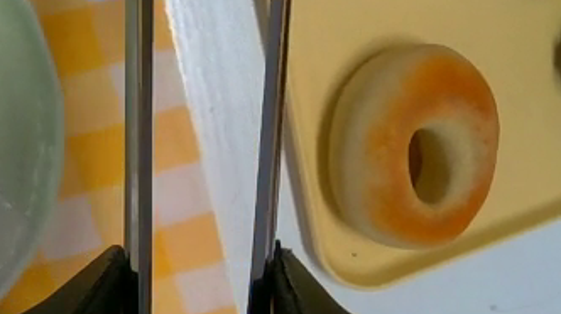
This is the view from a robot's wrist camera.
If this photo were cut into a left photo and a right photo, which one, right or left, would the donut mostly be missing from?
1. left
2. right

1. left

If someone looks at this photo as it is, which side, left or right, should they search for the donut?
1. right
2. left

1. right

